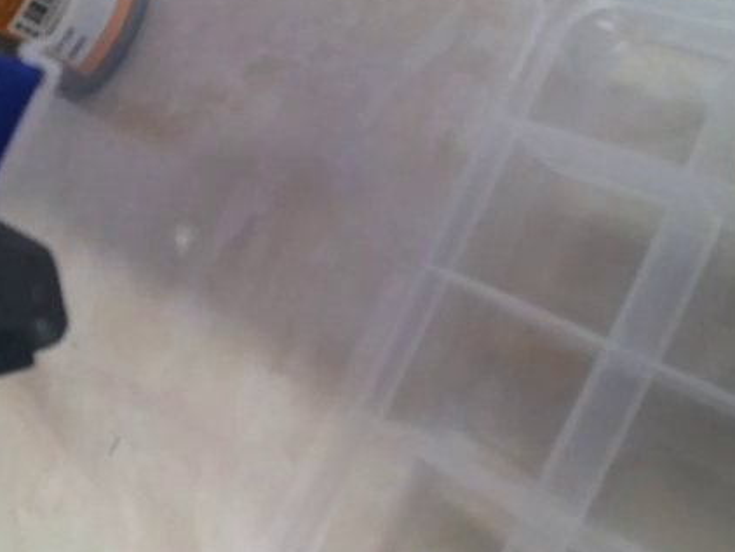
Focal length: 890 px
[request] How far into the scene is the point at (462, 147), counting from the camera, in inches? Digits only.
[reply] 6.6
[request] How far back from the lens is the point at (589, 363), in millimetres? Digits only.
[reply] 138
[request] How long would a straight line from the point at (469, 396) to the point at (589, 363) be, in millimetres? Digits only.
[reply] 22
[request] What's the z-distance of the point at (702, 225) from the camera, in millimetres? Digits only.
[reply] 133
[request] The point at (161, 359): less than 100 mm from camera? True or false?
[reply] false
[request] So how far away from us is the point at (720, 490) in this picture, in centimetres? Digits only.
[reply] 12.0
